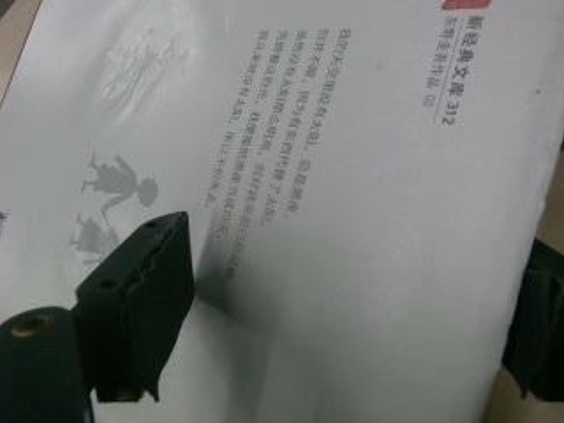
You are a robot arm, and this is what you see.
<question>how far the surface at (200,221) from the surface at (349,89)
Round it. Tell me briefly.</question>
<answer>Estimated: 5 cm.</answer>
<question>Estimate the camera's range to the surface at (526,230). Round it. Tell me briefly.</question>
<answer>7 cm from the camera.</answer>
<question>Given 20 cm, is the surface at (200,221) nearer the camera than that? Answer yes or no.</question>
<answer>yes</answer>
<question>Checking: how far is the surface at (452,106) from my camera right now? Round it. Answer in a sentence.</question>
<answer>That's 8 cm.</answer>
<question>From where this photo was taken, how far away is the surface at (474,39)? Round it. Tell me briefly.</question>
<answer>8 cm or so.</answer>
